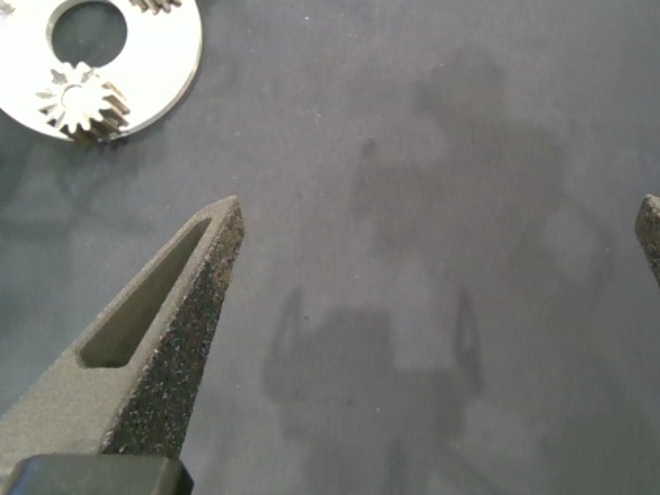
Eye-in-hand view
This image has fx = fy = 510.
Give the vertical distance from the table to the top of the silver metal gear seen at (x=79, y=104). 21 millimeters
